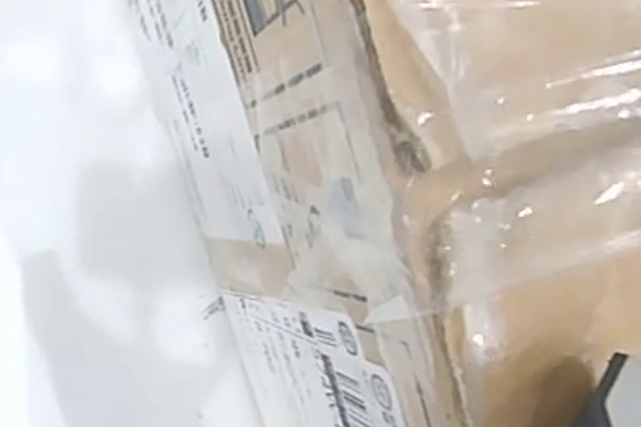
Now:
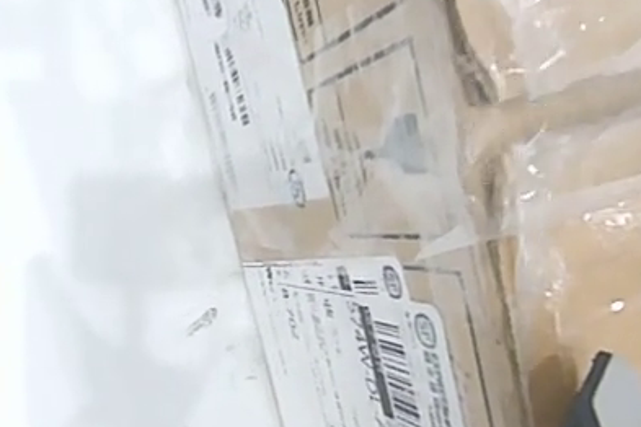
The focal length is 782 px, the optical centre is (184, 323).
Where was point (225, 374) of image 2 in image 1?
[237, 367]
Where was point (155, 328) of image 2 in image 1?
[167, 320]
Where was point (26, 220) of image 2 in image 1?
[39, 209]
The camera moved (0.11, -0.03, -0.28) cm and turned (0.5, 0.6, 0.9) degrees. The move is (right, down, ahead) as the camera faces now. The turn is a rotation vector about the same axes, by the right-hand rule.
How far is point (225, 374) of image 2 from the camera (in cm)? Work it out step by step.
Match in image 1: (237, 367)
Lens distortion: small
Corrected for the turn = (237, 367) rotated by (-0.5, -0.6, -0.9) degrees = (230, 373)
Parallax in x = 230 - 225 = 5 px, too small to triangulate
Depth by eye ≈ 28.3 cm
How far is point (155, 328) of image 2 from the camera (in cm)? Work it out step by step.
Match in image 1: (167, 320)
Lens distortion: small
Corrected for the turn = (167, 320) rotated by (-0.5, -0.6, -0.9) degrees = (159, 327)
Parallax in x = 159 - 155 = 4 px, too small to triangulate
Depth by eye ≈ 27.5 cm
